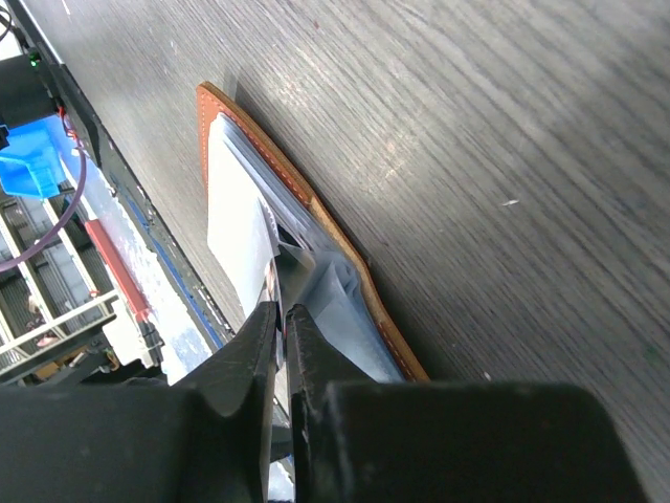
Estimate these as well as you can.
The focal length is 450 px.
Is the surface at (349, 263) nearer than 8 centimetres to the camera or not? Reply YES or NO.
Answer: NO
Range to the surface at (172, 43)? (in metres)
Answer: Around 0.179 metres.
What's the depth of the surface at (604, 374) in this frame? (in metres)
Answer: Maybe 0.091 metres.
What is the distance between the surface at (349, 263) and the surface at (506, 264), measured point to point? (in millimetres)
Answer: Around 52 millimetres, point to point.
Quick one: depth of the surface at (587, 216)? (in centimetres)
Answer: About 7.9 centimetres.
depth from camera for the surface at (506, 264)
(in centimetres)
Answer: Roughly 9.7 centimetres.
